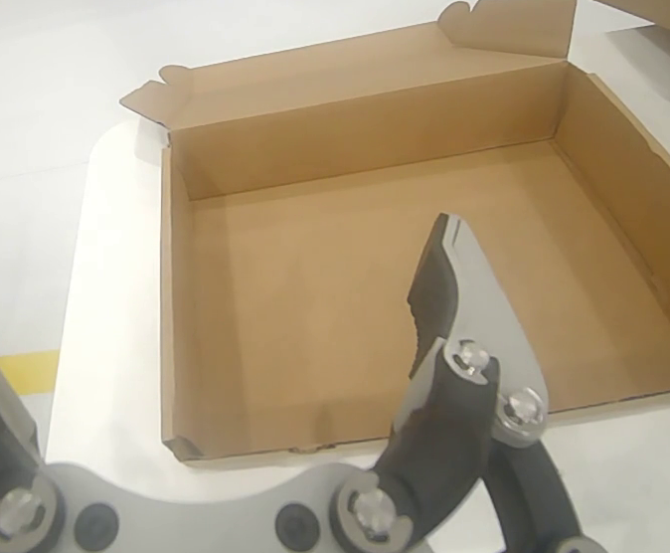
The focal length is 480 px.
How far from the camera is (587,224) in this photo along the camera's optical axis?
1.260 ft

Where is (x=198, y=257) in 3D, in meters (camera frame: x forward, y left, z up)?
(0.366, 0.105, 0.013)

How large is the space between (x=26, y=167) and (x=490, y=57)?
1.586 m

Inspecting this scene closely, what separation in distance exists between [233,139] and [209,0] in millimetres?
1968

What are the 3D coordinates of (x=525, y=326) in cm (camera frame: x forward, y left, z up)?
(34.5, -11.7, -3.0)

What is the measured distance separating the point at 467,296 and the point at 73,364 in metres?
0.307

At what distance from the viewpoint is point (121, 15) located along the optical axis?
1.897 metres

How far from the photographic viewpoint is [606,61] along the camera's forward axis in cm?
48.6

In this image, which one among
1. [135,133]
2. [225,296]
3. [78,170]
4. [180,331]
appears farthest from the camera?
[78,170]

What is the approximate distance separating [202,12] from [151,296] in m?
1.955

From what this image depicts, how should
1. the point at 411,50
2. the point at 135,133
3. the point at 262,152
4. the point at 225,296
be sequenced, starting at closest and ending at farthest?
the point at 225,296
the point at 262,152
the point at 135,133
the point at 411,50

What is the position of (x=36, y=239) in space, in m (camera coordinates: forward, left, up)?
(1.294, 0.897, 0.095)

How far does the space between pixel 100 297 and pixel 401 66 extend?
0.326 metres

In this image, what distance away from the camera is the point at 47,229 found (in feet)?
4.307

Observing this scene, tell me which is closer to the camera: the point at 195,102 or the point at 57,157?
the point at 195,102

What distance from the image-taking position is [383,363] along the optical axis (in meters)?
0.330

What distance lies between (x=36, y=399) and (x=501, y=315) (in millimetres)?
1265

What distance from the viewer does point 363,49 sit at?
1.769 ft

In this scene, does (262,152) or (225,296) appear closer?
(225,296)

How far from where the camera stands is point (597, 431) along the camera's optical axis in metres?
0.316

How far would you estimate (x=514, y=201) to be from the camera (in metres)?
0.396

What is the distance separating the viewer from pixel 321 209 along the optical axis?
39.1 centimetres

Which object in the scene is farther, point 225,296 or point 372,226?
point 372,226
